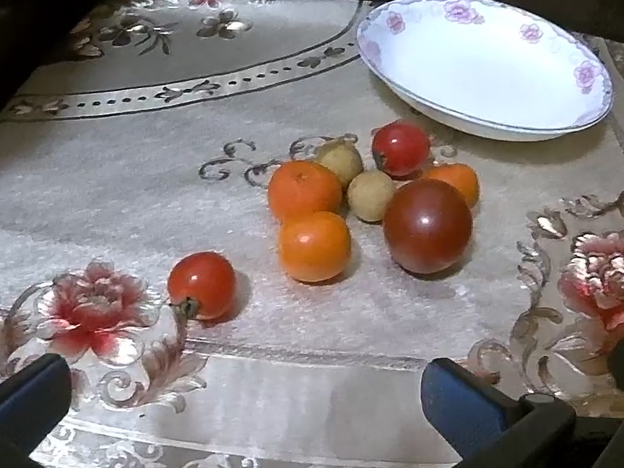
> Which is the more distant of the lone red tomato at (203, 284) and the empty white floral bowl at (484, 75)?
The empty white floral bowl.
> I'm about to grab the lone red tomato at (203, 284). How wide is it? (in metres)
0.03 metres.
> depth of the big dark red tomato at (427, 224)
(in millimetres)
218 millimetres.
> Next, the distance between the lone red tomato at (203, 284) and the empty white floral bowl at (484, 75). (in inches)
10 inches.
